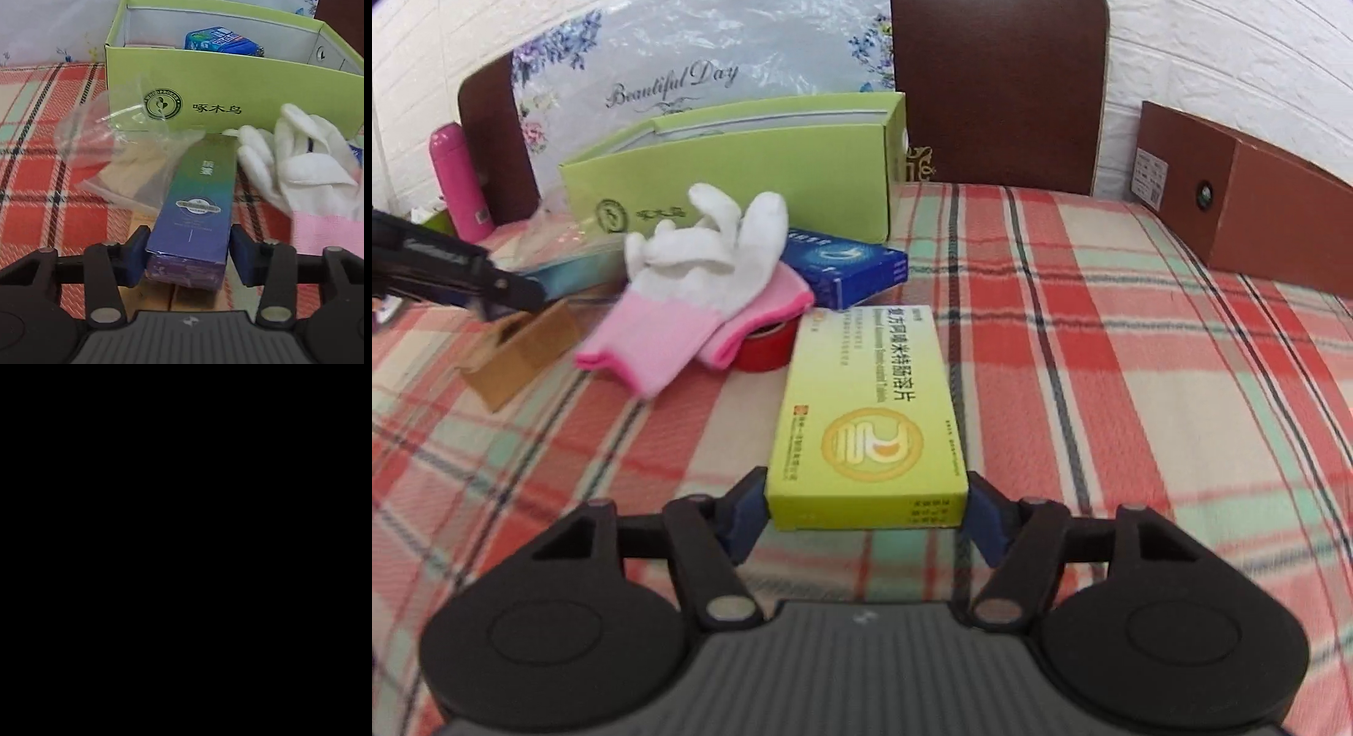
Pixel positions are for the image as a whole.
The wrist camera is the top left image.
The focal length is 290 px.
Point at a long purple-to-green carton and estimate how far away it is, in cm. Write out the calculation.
Pixel: (194, 205)
Edge pixels: (163, 206), (231, 214)
Size in pixels = sqrt((231 - 163)^2 + (214 - 206)^2) = 68 px
Actual size: about 3.5 cm
Depth = focal length * actual size / size in pixels = 290 * 3.5 / 68 = 14.9 cm
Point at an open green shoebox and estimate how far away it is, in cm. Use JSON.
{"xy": [233, 92], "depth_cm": 24.5}
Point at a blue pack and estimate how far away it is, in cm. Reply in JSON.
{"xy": [221, 42], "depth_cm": 26.0}
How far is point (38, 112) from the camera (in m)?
0.270
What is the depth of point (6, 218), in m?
0.187
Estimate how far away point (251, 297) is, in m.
0.177
